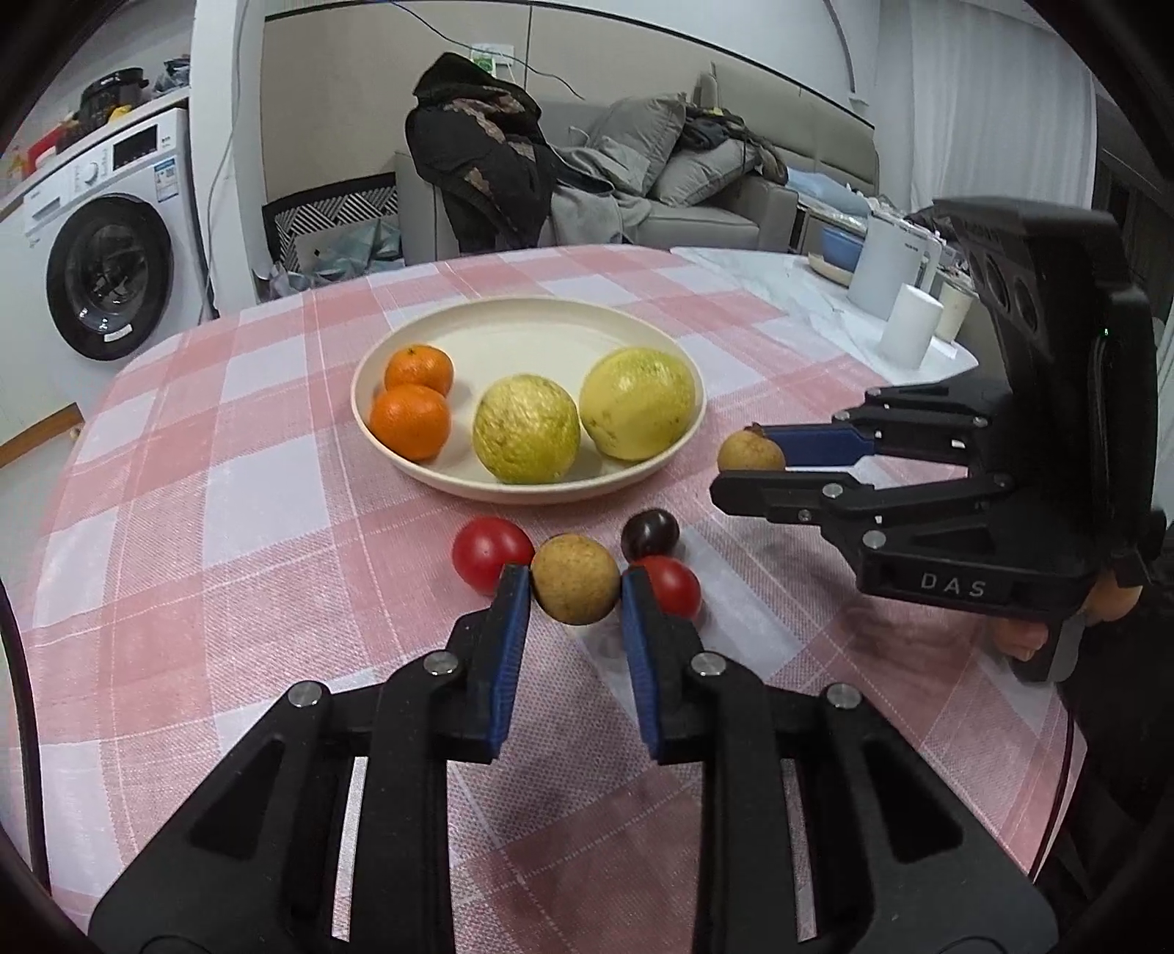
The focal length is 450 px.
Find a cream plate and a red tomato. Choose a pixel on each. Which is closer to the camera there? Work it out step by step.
Cream plate: pixel (495, 339), depth ~ 29.8 cm
Red tomato: pixel (486, 544), depth ~ 15.2 cm
Depths: 15.2 < 29.8
Closer to the camera: red tomato
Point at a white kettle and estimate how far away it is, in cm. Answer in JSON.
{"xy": [894, 249], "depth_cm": 69.4}
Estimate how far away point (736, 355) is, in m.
0.336
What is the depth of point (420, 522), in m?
0.187
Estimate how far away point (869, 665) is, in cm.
14.5
